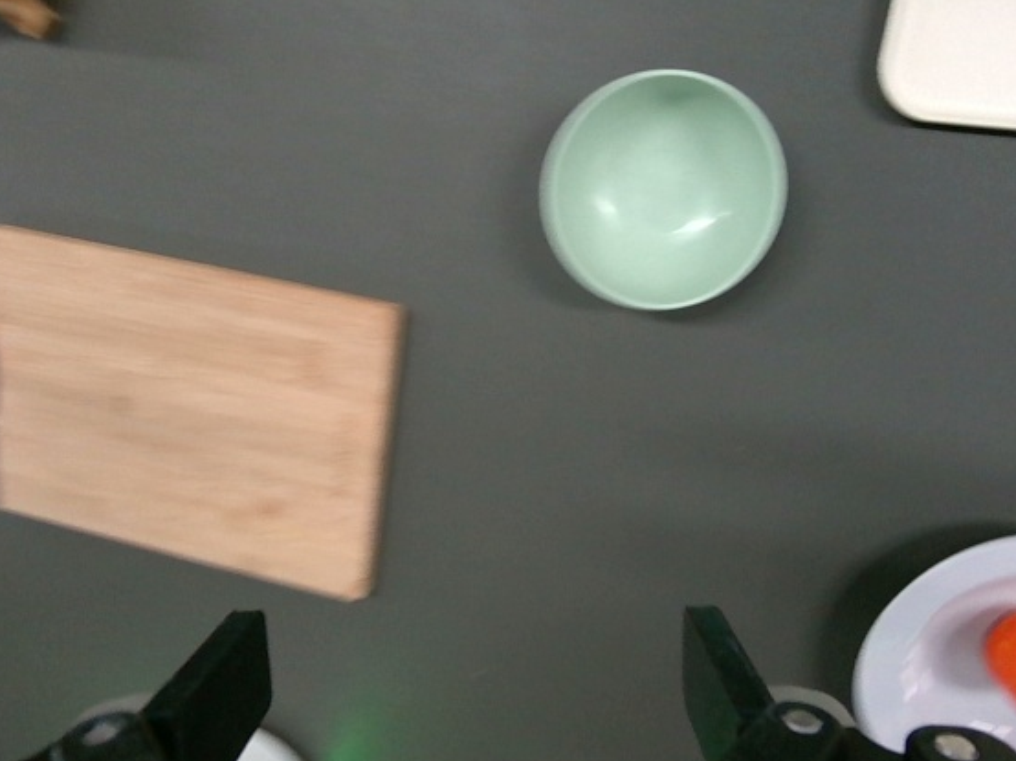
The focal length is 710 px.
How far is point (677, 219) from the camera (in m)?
0.45
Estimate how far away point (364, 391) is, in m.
0.52
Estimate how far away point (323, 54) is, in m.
0.47
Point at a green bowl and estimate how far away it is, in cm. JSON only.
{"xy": [664, 189], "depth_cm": 45.1}
